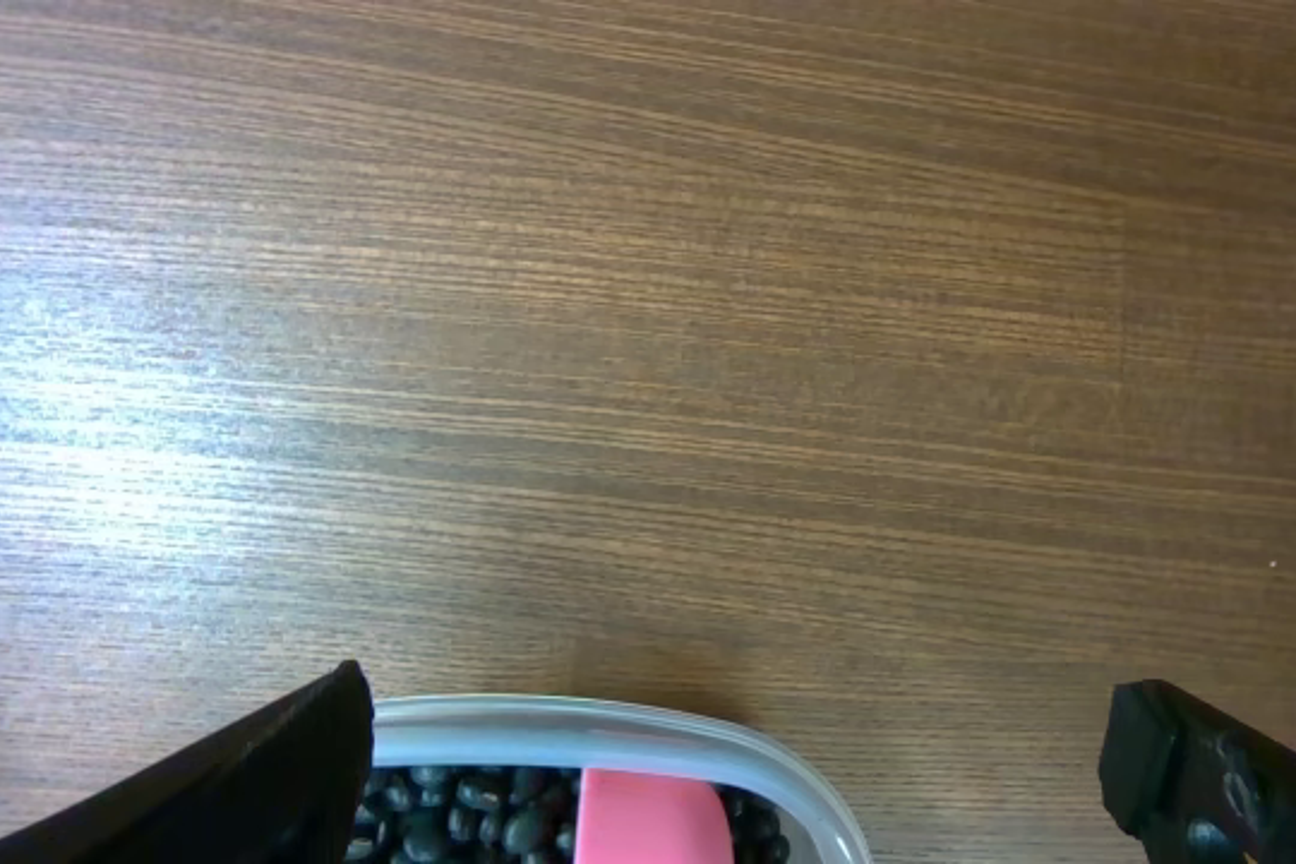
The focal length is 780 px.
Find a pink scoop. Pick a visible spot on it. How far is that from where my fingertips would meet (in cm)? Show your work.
Where the fingertips would meet: pixel (749, 716), depth ≈ 9.5 cm
Pink scoop: pixel (649, 817), depth ≈ 17.1 cm
Forward = object depth - fingertip depth = 17.1 - 9.5 = 7.6 cm
Right of the fingertips ≈ -2.2 cm
Down from the fingertips ≈ 5.1 cm
Total distance = √(forward² + right² + down²) = √(7.6² + (-2.2)² + 5.1²) = 9.4 cm
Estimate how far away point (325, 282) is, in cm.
24.0
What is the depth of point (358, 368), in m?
0.239
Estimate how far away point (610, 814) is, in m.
0.171
